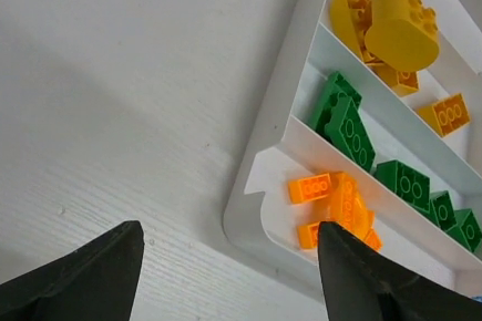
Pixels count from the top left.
how far ahead of the gripper tips is the white tray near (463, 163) along its axis
Answer in millimeters. No need to be exact. Digits only.
177
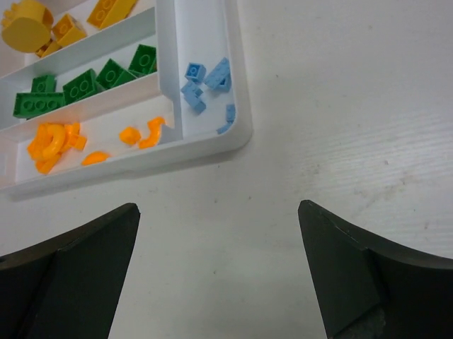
how far ahead of the gripper tips is the small blue brick near (195, 72) along its axis
Answer in millimeters. No need to be exact. Digits only.
174
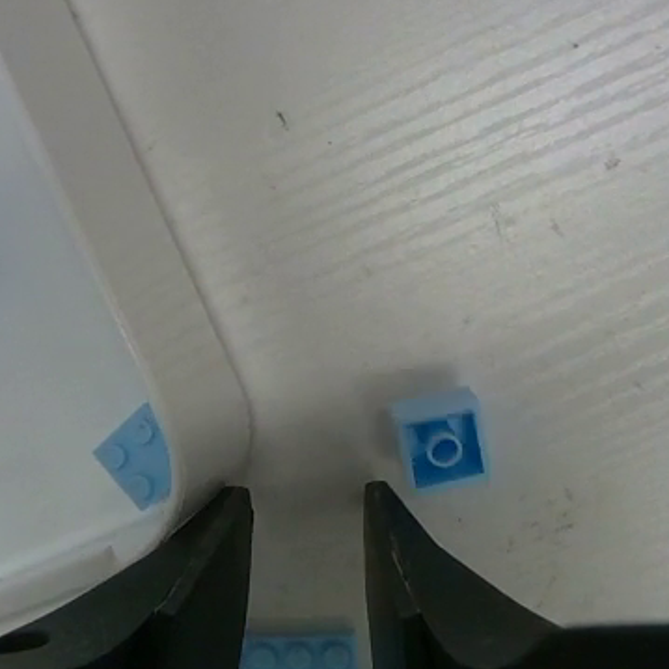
how far ahead of the gripper tips is the tiny blue plastic brick near (135, 455) along its axis
Answer in millimeters. No need to be exact. Digits only.
6
